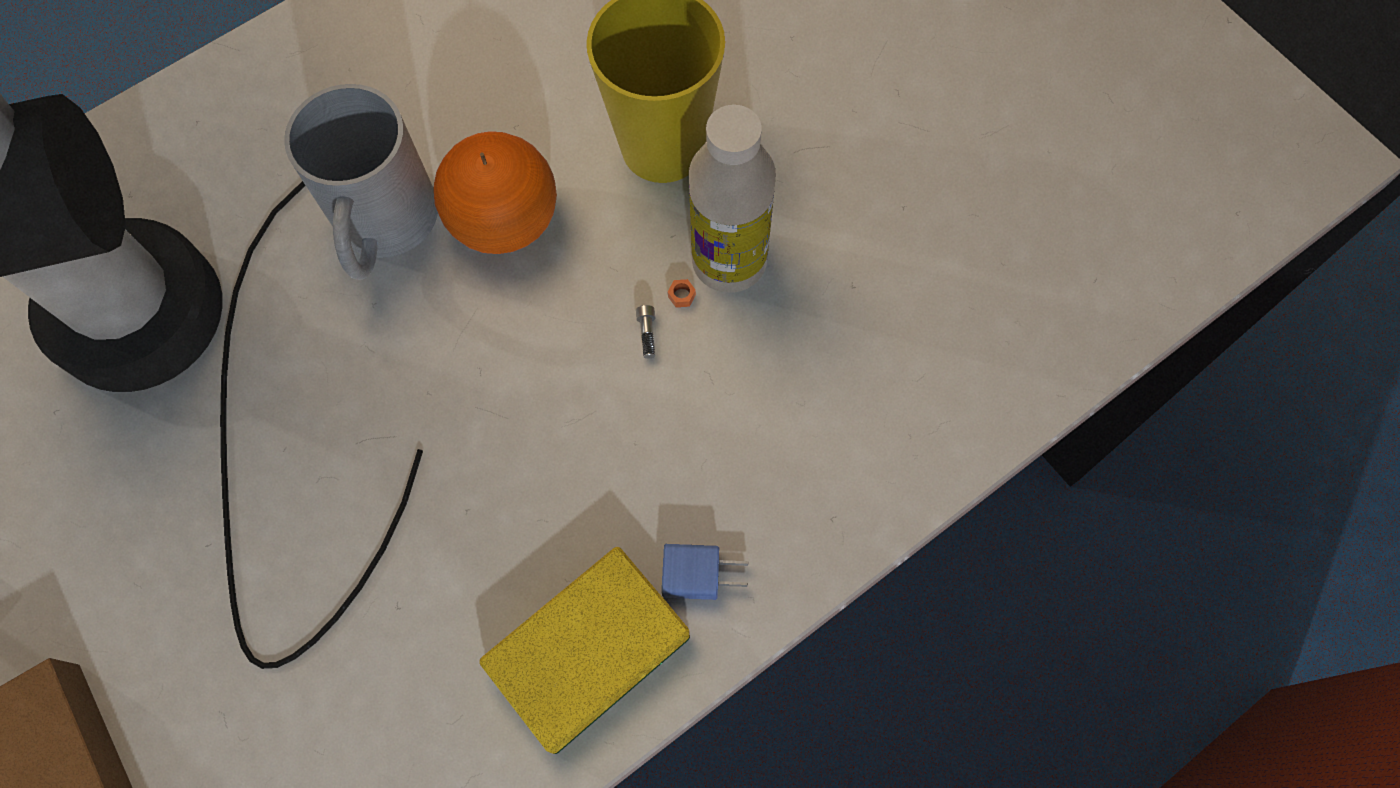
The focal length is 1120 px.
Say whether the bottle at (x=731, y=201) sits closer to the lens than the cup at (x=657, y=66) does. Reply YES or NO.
YES

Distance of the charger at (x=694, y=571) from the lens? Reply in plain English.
The camera sees the charger at (x=694, y=571) at a depth of 0.659 meters.

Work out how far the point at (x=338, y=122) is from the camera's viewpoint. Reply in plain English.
The camera is separated from the point at (x=338, y=122) by 0.716 meters.

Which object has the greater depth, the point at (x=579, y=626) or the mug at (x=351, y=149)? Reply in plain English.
Comparing the point at (x=579, y=626) with the mug at (x=351, y=149), the object at greater depth is the mug at (x=351, y=149).

